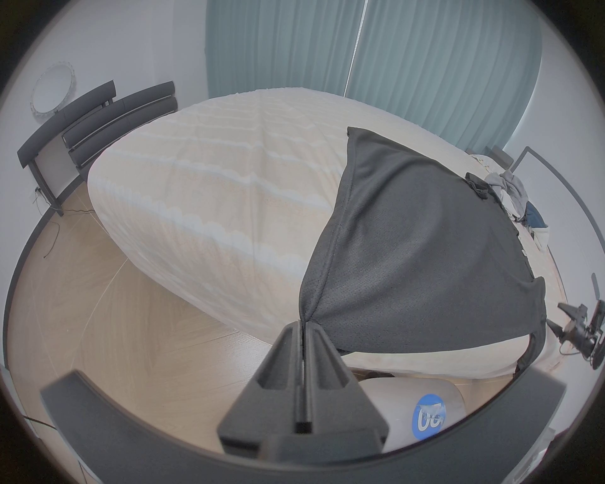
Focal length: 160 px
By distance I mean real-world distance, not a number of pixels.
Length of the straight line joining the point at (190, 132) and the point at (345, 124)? Close to 15.2 inches.
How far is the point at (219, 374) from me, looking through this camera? 14.3 inches, roughly.
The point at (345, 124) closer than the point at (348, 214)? no
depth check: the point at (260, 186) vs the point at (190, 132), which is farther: The point at (190, 132), I'd say.
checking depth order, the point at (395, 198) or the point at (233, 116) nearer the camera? The point at (395, 198) is closer to the camera.
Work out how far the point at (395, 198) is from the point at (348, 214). Close to 2.9 inches.
